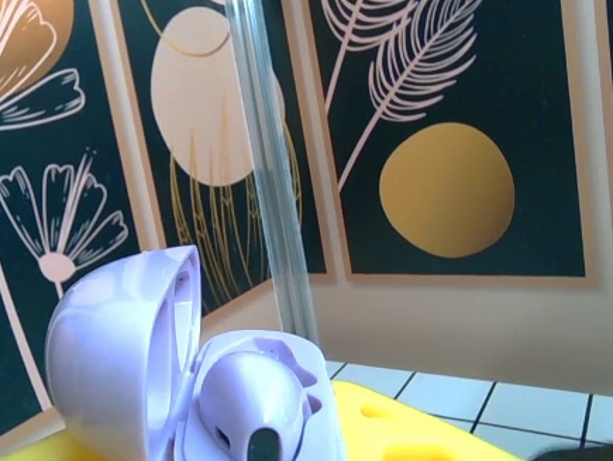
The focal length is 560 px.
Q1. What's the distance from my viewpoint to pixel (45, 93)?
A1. 0.547 meters

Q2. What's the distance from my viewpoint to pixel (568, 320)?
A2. 0.719 meters

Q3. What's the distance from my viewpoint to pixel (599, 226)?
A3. 0.679 meters

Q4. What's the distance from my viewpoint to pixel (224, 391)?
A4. 0.070 meters

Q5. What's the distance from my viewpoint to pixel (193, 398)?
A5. 0.075 meters

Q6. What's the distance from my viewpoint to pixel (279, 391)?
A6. 0.070 meters

